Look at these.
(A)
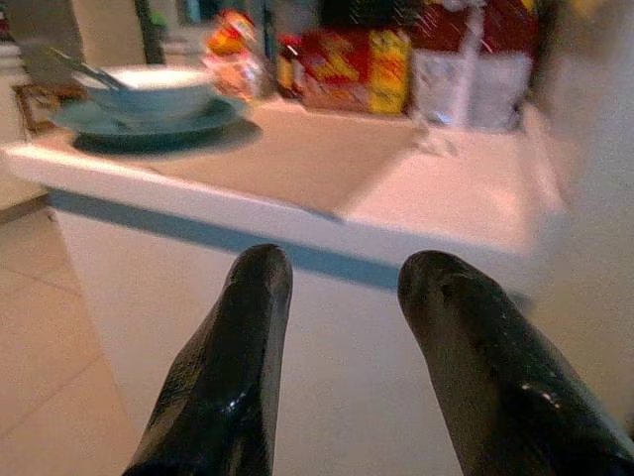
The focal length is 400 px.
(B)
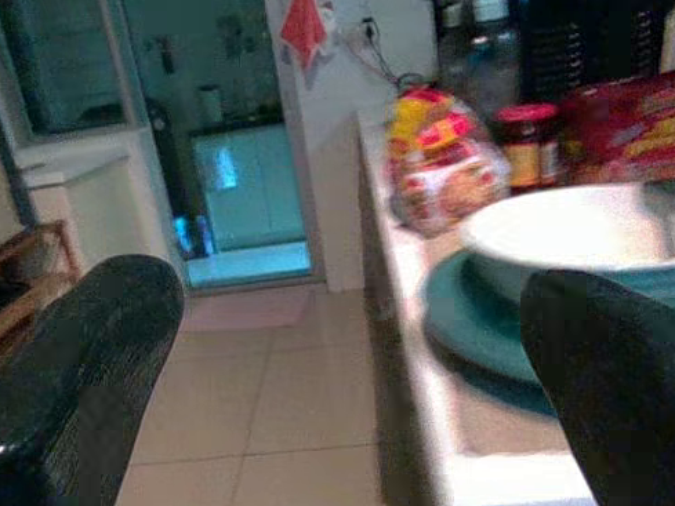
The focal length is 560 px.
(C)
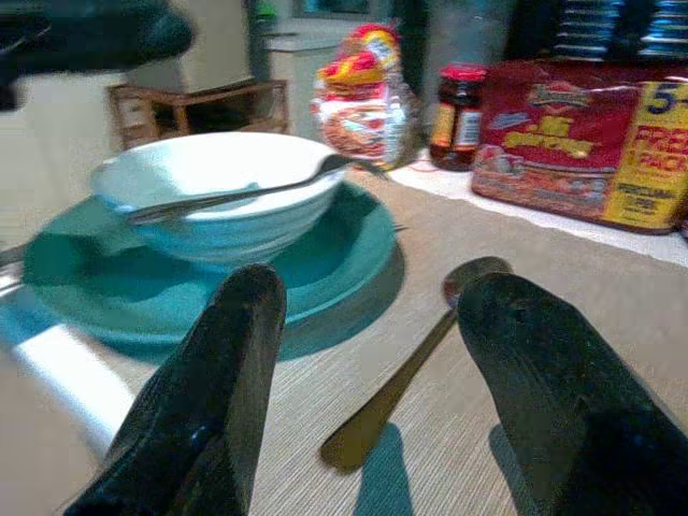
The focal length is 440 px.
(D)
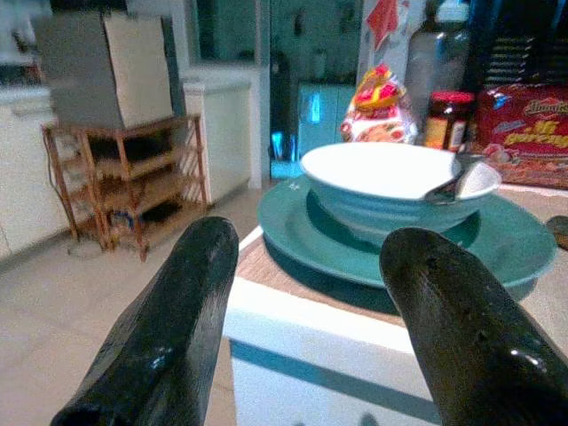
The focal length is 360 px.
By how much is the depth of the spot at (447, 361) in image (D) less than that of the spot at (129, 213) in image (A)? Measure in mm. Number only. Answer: 377
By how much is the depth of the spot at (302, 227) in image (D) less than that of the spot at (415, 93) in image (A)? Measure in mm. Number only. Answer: 272
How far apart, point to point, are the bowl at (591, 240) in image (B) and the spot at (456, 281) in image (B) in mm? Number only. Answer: 101
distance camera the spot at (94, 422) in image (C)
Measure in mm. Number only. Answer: 206
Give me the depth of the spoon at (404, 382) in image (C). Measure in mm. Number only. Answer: 222
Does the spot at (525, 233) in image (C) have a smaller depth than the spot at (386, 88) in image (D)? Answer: yes
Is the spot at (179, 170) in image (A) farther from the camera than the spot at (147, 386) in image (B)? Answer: yes
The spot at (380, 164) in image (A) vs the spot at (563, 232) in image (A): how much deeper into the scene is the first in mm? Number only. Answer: 178
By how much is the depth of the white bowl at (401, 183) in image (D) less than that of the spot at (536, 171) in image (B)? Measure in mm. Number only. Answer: 277
